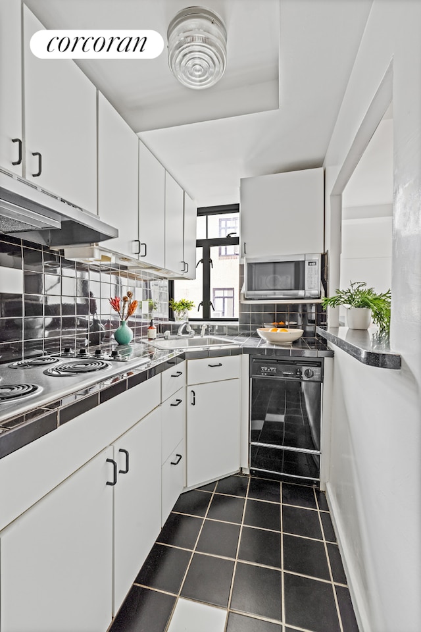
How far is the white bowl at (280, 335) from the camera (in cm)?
222.7
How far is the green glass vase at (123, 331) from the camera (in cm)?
198.2
